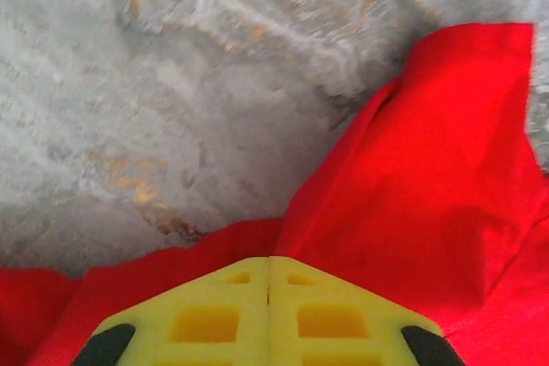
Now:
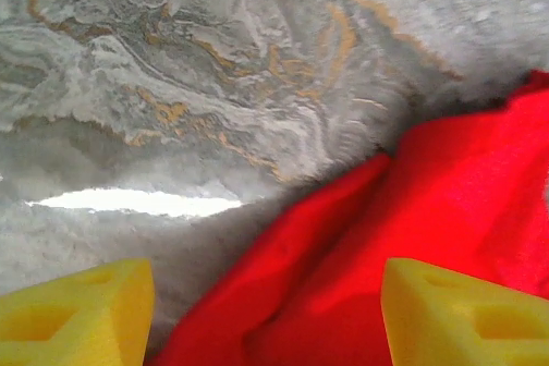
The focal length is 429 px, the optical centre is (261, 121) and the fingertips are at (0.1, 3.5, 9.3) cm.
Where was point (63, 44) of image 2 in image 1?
out of view
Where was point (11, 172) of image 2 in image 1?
[156, 61]
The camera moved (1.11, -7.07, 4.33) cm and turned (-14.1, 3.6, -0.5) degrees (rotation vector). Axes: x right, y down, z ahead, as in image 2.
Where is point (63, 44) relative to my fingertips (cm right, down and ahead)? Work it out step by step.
Same point in image 1: out of view, so can't triangulate
Estimated depth ≈ 9.1 cm
Right of the camera = (x - centre x) · depth / focal length = (63 - 261) · 9.1 / 429 = -4.2 cm
Down from the camera = (y - centre y) · depth / focal length = (44 - 121) · 9.1 / 429 = -1.6 cm
Offset = (right, down, depth) - fingertips = (-4.2, -1.6, 9.1) - (0.1, 3.5, 9.3) = (-4.3, -5.1, -0.2) cm
Between the fingers? no
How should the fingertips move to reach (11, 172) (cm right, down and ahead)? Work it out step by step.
Same point in image 1: (156, 61)
Lens distortion: small
Corrected for the turn = (156, 61) rotated by (14.1, -3.6, 0.5) degrees = (119, -56)
Shift in y = -56 - 172 = -228 px
Pixels from centre = -56 - 121 = -177 px
Depth = (focal length · move down - pixels from centre · move ahead) / shift = (429 · (-7.07) - (-177) · 4.33) / (-228) = (-3033.03 - (-766.41)) / (-228) = -2266.62 / (-228) = 9.9 cm
Right of the camera = (x - centre x) · depth / focal length = (11 - 261) · 9.9 / 429 = -5.8 cm
Down from the camera = (y - centre y) · depth / focal length = (172 - 121) · 9.9 / 429 = 1.2 cm
Offset = (right, down, depth) - fingertips = (-5.8, 1.2, 9.9) - (0.1, 3.5, 9.3) = (-5.9, -2.3, 0.6) cm
Between the fingers? no
